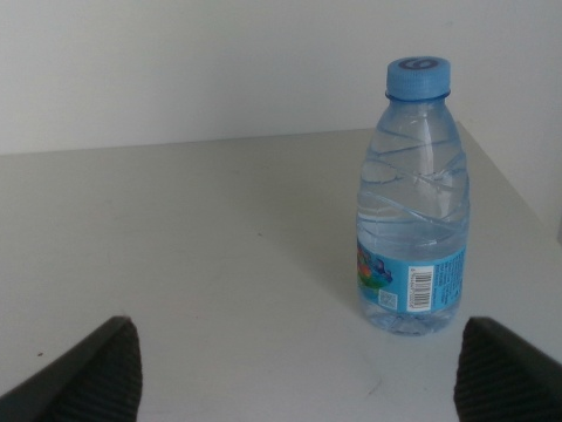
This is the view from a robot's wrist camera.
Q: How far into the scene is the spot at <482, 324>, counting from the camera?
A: 0.111 m.
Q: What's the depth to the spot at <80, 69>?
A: 0.589 m.
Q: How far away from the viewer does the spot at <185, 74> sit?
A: 0.595 m.
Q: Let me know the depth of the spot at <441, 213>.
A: 0.299 m.
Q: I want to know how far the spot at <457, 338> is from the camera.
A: 0.344 m.
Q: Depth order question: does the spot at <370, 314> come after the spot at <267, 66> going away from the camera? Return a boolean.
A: False
